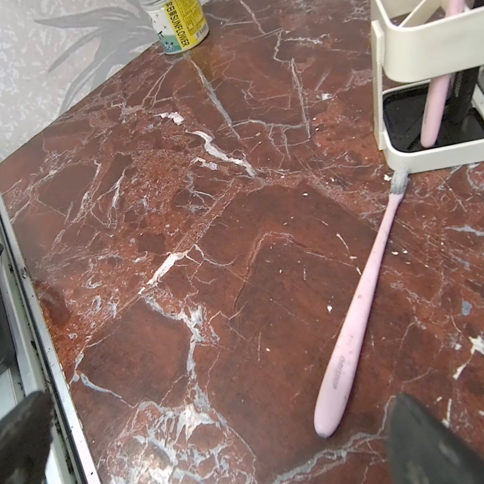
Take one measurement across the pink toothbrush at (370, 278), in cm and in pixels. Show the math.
Real span: about 18.3 cm
Edge pixels: (320, 436), (406, 168)
Span in the image = sqrt((406 - 320)^2 + (436 - 168)^2) = 281 px
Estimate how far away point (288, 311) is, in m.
0.248
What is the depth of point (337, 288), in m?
0.246
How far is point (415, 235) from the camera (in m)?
0.249
